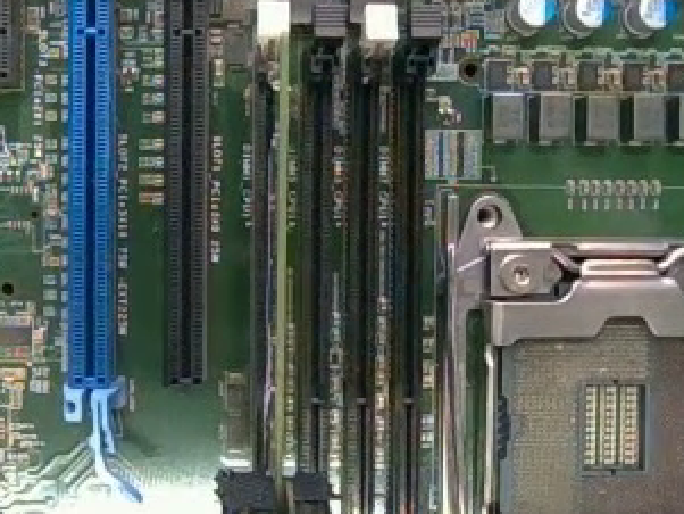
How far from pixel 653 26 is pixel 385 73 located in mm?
60

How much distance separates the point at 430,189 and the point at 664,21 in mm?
62

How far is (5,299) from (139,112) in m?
0.05

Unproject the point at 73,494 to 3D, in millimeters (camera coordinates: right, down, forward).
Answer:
(-60, 53, 197)

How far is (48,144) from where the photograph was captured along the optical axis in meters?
0.19

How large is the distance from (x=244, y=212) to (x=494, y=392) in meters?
0.07

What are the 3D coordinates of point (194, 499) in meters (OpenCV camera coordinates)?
(-0.033, 0.054, 0.201)

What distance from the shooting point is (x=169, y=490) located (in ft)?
0.66

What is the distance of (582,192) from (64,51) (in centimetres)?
12.0

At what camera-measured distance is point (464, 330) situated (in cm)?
20.4

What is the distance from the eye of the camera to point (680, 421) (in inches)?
8.34

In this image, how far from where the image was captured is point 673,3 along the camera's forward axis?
0.664 feet

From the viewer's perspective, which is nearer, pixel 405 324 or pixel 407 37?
pixel 407 37

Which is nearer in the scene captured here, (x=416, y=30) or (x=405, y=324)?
(x=416, y=30)

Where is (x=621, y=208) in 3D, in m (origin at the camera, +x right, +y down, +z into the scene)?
(0.062, -0.011, 0.210)

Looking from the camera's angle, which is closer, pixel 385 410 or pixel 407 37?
pixel 407 37

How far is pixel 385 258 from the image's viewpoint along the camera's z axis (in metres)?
0.20

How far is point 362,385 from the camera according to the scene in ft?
0.67

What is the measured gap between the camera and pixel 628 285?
0.668 feet

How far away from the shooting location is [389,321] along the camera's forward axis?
0.20m

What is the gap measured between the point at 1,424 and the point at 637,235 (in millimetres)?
149
